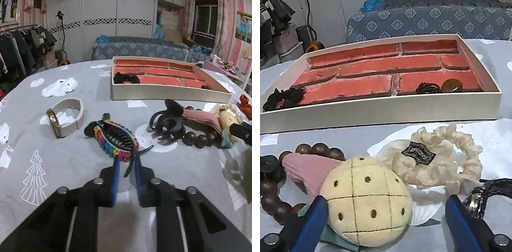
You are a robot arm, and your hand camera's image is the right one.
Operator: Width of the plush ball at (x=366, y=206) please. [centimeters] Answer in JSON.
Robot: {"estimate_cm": 5.9}
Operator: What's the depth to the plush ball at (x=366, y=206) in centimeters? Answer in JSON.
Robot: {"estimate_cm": 11.5}
